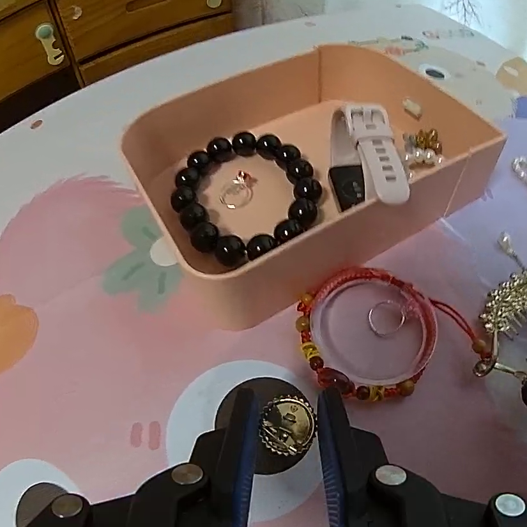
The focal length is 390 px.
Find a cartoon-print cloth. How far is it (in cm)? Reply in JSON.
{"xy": [107, 377], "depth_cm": 16.9}
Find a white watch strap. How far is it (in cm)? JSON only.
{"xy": [363, 135], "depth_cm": 15.9}
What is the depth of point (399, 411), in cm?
15.7
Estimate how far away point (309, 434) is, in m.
0.12
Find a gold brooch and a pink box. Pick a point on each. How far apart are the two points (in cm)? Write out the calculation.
Gold brooch: at (288, 417), depth ≈ 12.6 cm
Pink box: at (291, 97), depth ≈ 24.2 cm
Difference across the image ≈ 17.7 cm
Depth difference = 24.2 - 12.6 = 11.6 cm
Total distance = √(difference across the image² + depth difference²) = √(17.7² + 11.6²) = 21.2 cm
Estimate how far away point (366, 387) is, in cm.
15.6
